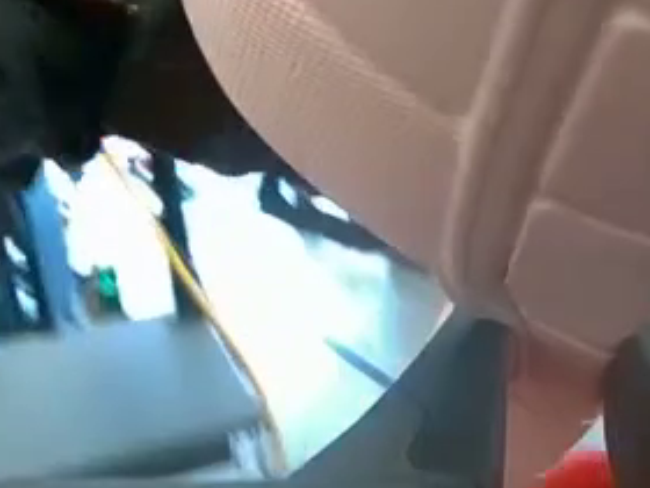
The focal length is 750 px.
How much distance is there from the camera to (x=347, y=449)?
64mm

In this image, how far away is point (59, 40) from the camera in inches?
6.26

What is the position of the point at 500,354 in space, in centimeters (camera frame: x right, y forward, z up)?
(2.0, 8.4, -1.2)

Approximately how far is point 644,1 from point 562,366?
0.163 ft

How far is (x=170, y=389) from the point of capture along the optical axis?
1.046m

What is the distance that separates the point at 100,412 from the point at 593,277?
0.996 meters

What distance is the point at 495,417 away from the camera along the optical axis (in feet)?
0.238

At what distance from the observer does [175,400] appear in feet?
3.270

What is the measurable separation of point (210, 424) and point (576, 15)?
89.2cm

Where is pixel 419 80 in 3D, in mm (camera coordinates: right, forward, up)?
(9, 69, 15)

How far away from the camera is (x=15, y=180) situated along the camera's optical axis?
0.173 meters

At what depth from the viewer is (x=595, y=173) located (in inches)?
2.60

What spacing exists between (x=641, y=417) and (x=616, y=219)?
0.023 metres

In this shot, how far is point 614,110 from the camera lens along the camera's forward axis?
0.199 feet

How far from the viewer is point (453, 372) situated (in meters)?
0.077

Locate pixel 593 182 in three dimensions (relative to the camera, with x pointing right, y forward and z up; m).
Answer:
(0.025, 0.067, 0.006)
